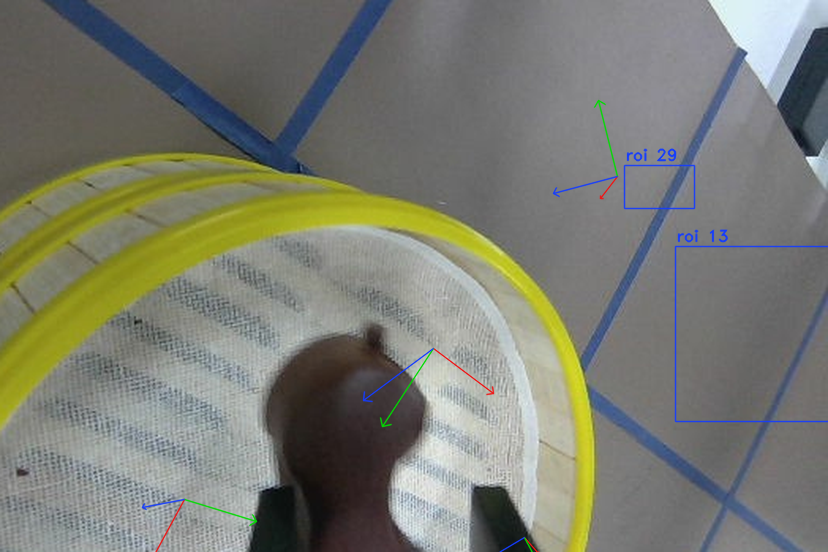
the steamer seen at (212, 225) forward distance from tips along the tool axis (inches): 0.7
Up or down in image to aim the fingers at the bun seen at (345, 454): up
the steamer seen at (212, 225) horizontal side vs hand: left
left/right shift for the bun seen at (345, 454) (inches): left 0.3
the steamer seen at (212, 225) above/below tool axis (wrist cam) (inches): up 2.6
